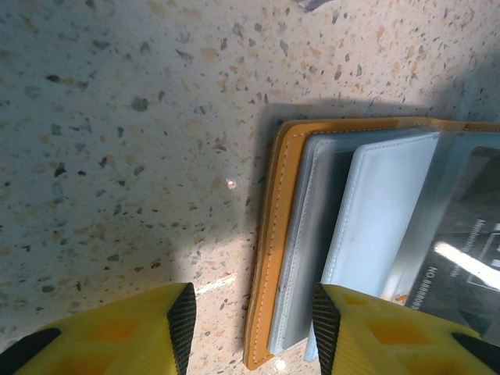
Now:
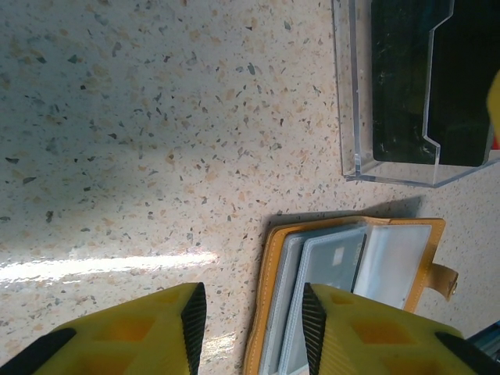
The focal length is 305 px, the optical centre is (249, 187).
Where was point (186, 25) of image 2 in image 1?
out of view
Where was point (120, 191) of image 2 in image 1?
out of view
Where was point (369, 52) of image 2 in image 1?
out of view
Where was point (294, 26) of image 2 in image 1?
out of view
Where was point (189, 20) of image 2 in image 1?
out of view
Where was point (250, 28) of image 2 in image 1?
out of view
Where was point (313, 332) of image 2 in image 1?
on the gripper
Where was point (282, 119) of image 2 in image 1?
out of view
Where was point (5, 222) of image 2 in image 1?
out of view
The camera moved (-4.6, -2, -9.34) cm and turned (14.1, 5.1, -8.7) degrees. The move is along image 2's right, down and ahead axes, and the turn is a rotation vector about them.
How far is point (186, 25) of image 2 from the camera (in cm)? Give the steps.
Same point in image 1: out of view, so can't triangulate
Estimated depth ≈ 11.2 cm
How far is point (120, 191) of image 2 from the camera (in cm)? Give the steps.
Same point in image 1: out of view, so can't triangulate
Estimated depth ≈ 11.6 cm
